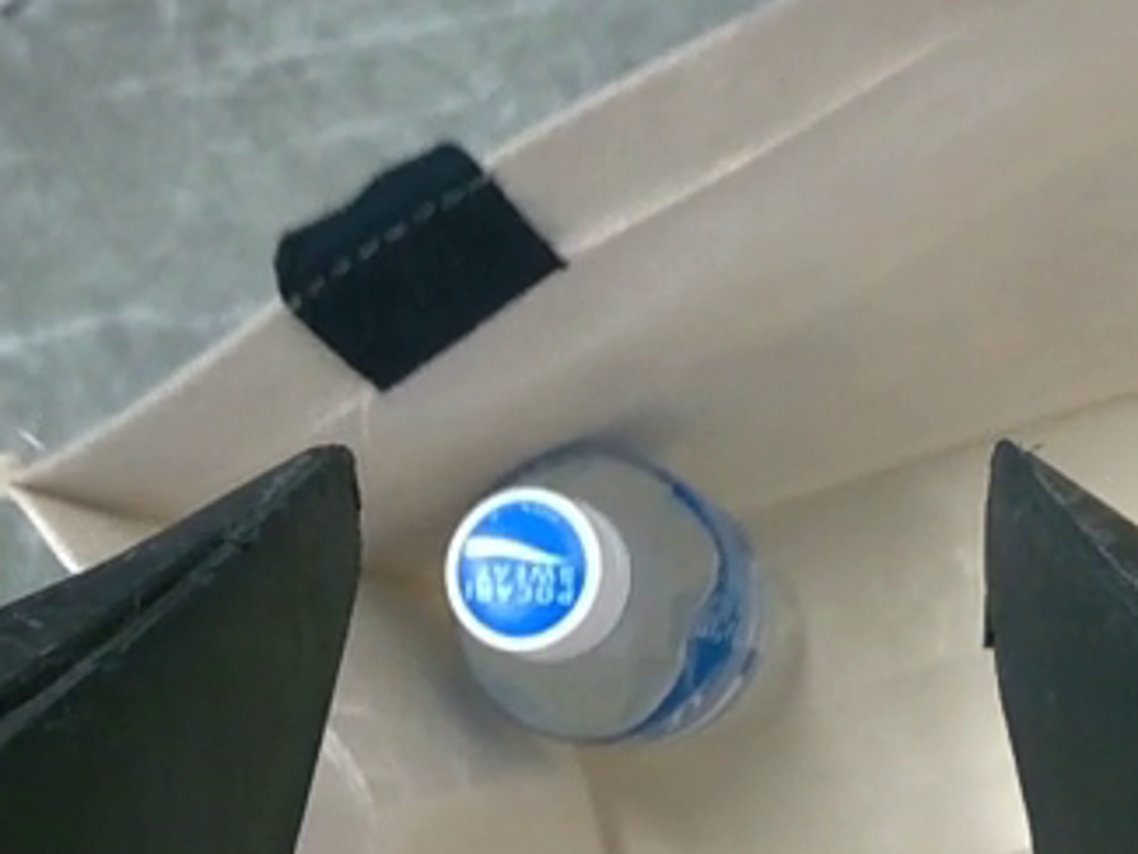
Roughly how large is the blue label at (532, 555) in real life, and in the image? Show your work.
Physical size ≈ 2.4 cm
Edges: (474, 614), (568, 520)
Apparent size = √((568 - 474)² + (614 - 520)²) = 133 px
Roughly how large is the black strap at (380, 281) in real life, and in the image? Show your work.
Physical size ≈ 3.7 cm
Edges: (310, 332), (501, 196)
Apparent size = √((501 - 310)² + (332 - 196)²) = 234 px
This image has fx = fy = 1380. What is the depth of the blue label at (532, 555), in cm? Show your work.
Depth = focal length × physical size / apparent size = 1380 × 2.4 / 133 = 24.9 cm
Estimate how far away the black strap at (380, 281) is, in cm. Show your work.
Depth = focal length × physical size / apparent size = 1380 × 3.7 / 234 = 21.8 cm
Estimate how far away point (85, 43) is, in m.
0.558
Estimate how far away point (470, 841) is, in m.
0.277
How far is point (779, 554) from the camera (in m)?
0.444
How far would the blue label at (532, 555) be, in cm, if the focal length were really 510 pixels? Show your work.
Depth = focal length × physical size / apparent size = 510 × 2.4 / 133 = 9.2 cm
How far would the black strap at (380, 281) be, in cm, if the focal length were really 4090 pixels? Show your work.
Depth = focal length × physical size / apparent size = 4090 × 3.7 / 234 = 64.7 cm
